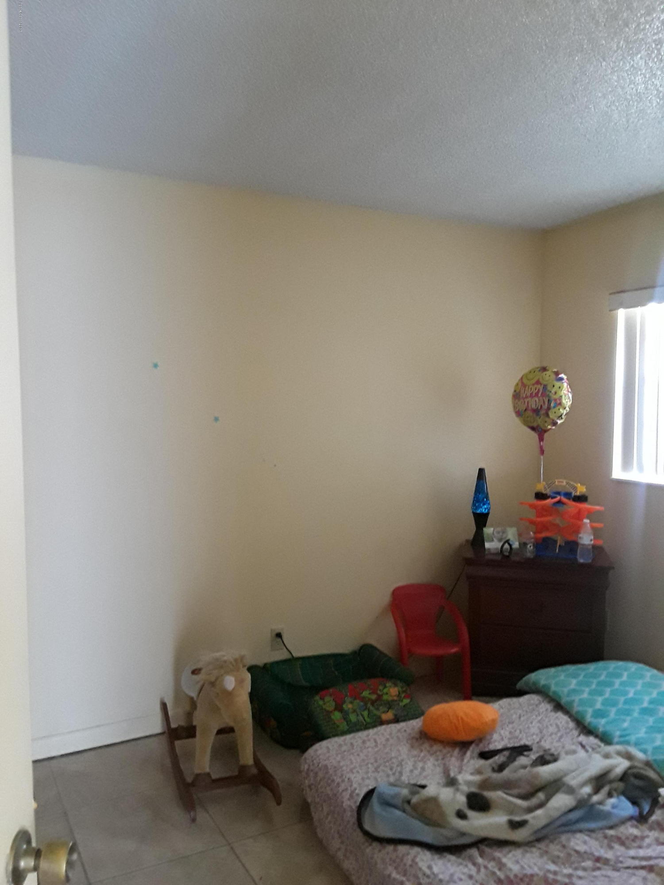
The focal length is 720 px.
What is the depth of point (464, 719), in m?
2.66
